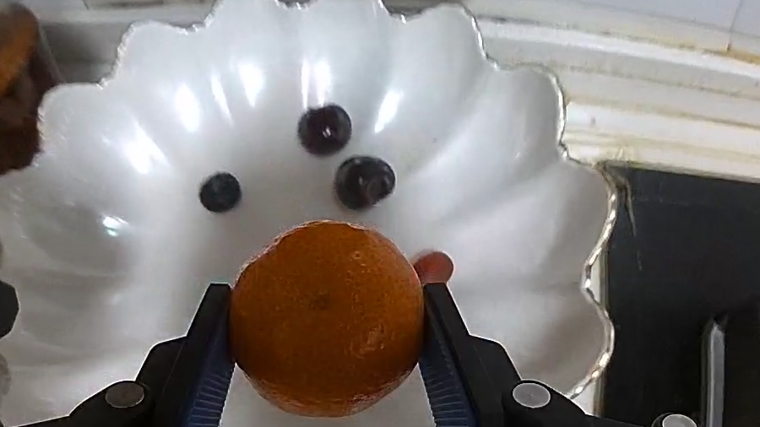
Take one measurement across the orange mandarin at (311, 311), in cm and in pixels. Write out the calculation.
Physical span ≈ 4.3 cm
Opposite edges: (234, 281), (420, 354)
Span in the image = √((420 - 234)² + (354 - 281)²) = 200 px
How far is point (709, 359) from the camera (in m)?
0.183
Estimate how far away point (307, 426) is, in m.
0.206
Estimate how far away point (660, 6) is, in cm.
24.1
